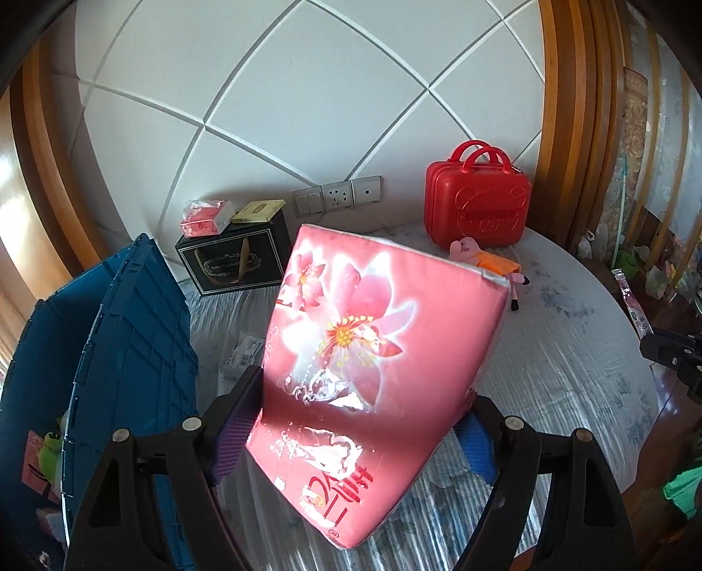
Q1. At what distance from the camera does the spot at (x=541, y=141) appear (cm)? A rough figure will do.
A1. I'd say 63 cm.

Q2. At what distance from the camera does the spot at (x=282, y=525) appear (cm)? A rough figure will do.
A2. I'd say 30 cm.

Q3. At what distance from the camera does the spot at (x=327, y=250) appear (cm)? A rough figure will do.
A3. I'd say 10 cm.

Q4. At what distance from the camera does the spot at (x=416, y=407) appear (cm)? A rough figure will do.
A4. I'd say 7 cm.

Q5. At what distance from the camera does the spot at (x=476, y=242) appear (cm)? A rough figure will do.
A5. I'd say 67 cm.

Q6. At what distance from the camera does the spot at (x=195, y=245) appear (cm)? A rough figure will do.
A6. I'd say 58 cm.

